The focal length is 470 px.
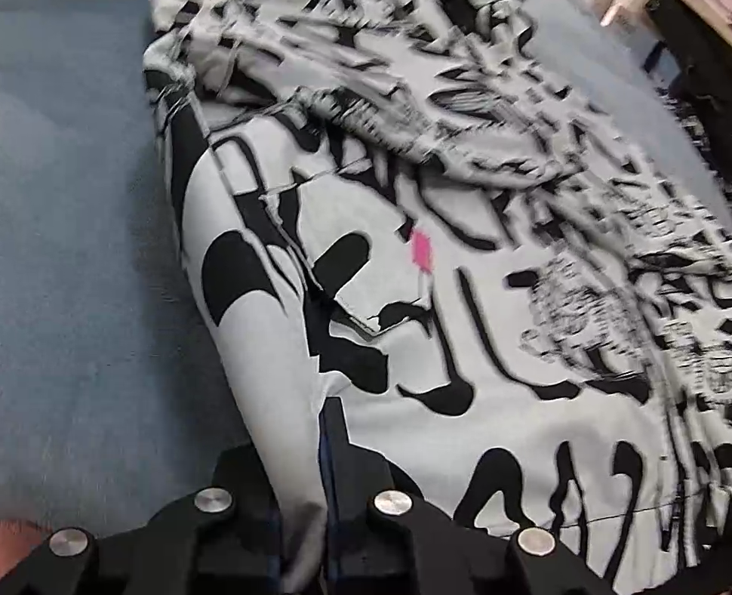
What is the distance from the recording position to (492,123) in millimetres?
411

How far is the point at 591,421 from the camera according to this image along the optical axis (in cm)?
26.6

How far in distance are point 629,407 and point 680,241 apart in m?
0.294

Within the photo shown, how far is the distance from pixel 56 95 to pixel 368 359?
0.951 ft

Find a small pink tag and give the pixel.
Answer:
(421, 248)

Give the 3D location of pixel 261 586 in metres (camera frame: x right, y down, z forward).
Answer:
(-0.016, 0.048, 0.066)

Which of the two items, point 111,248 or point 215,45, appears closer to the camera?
point 111,248

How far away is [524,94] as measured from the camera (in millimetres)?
497

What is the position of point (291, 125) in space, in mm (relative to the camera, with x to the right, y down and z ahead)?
(-48, -117, 299)

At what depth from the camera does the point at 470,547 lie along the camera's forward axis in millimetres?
74

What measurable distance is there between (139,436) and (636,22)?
172.7cm

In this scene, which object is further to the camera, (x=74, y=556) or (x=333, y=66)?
(x=333, y=66)

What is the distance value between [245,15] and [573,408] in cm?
41.9

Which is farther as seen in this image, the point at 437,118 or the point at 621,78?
the point at 621,78

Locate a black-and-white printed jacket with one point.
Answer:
(484,275)

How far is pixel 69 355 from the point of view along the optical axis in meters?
0.179

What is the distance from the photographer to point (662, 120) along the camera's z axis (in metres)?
0.755

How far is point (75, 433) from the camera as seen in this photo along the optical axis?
0.533 feet

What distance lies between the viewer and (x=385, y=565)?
0.232 ft
